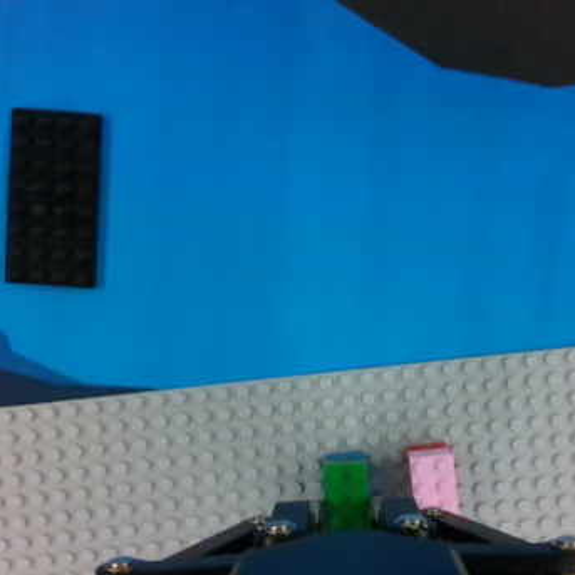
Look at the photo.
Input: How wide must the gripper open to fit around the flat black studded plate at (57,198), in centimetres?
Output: 3.4 centimetres
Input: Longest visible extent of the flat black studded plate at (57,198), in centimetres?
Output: I'd say 6.4 centimetres.
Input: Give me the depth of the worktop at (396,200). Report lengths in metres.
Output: It's roughly 0.290 metres from the lens.
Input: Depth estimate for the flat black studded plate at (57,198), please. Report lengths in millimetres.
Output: Somewhere near 281 millimetres.
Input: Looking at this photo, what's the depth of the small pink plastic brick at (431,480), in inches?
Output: The depth is 11.0 inches.
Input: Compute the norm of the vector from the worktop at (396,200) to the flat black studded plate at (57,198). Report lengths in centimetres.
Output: Somewhere around 12.6 centimetres.
